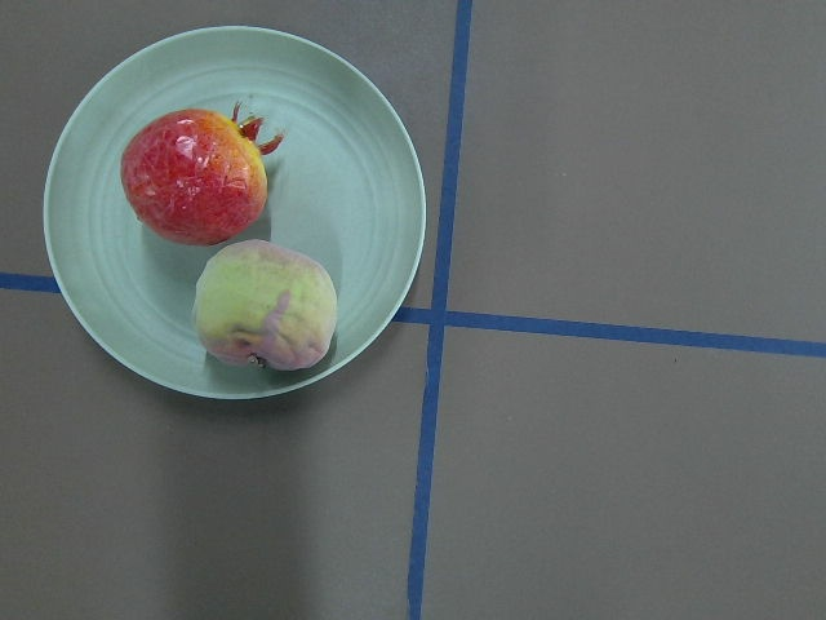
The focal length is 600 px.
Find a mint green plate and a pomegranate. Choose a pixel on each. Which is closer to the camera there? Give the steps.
Mint green plate: pixel (345, 206), depth ~ 38.7 cm
Pomegranate: pixel (194, 177), depth ~ 31.6 cm
Compare the depths: 31.6 < 38.7
Answer: pomegranate
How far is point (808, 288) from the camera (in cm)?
41.2
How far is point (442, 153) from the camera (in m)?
0.399
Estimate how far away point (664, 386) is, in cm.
40.0
